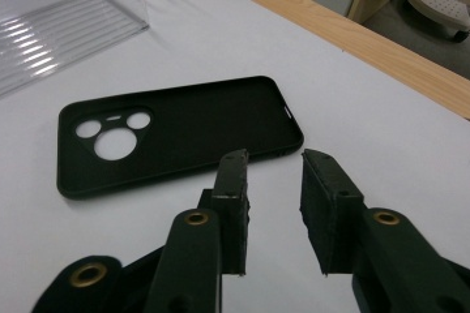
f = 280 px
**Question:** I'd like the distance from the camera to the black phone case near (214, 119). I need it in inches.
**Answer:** About 8.8in

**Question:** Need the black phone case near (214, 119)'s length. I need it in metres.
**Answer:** About 0.171m

